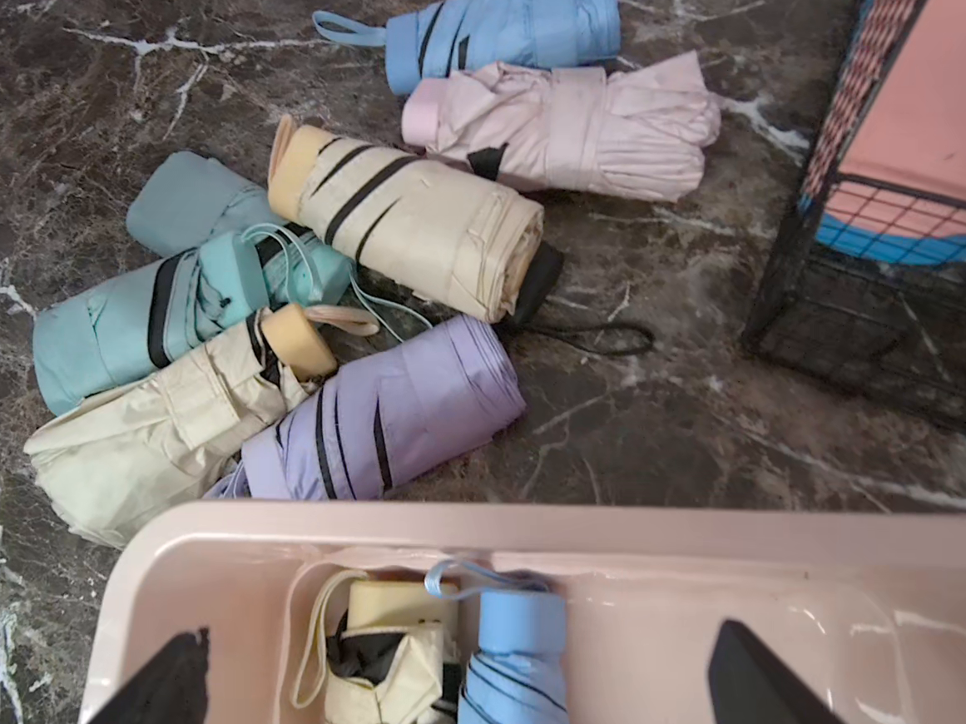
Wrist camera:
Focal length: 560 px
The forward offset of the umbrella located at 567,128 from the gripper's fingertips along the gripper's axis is 27.3 cm.
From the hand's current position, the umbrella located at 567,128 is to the right.
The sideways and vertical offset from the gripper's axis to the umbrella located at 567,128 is 7.0 cm to the right and 5.0 cm up.
